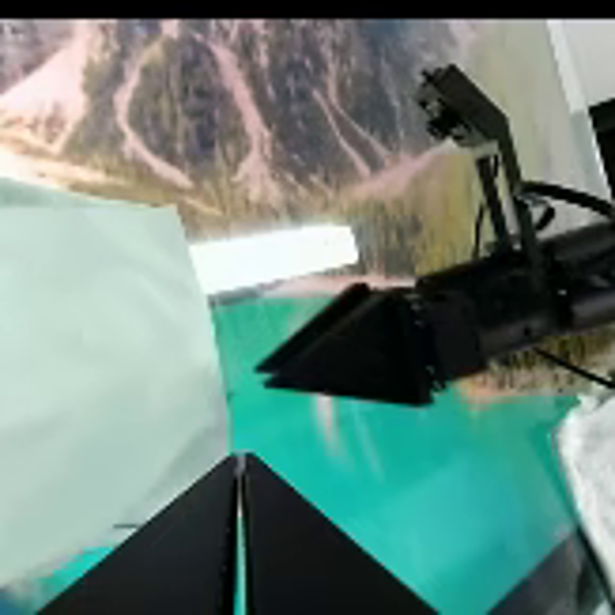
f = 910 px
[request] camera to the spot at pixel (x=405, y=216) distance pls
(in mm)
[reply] About 814 mm from the camera.
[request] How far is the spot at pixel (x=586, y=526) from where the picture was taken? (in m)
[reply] Close to 0.922 m.
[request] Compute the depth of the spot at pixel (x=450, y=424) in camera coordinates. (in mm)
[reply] Approximately 792 mm.
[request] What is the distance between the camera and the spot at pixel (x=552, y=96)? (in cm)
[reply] Looks like 115.5 cm.
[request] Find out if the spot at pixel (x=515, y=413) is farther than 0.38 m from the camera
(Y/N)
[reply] Y
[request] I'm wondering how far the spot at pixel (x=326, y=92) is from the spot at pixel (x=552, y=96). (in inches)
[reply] Somewhere around 19.5 in.
